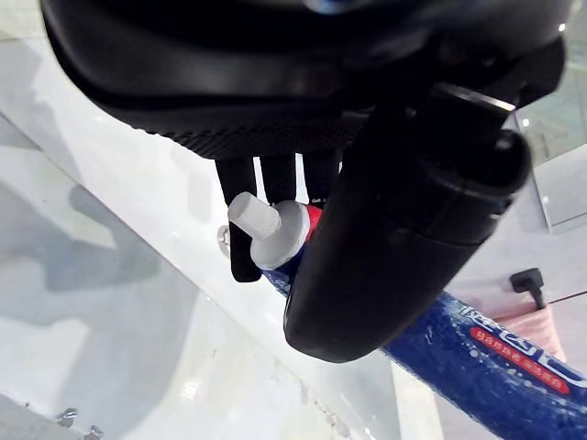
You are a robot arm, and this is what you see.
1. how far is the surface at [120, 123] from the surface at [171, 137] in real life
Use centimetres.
19.4 centimeters
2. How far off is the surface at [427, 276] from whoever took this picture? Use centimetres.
5.2 centimeters
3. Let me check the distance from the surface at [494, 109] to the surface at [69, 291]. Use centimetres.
18.7 centimeters
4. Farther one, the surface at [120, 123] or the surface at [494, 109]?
the surface at [120, 123]
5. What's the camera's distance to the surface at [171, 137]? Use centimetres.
7.0 centimeters
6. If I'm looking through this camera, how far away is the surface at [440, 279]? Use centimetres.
5.3 centimeters
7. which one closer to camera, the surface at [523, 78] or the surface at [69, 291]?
the surface at [523, 78]
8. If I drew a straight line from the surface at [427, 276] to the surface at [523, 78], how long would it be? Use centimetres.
3.8 centimeters
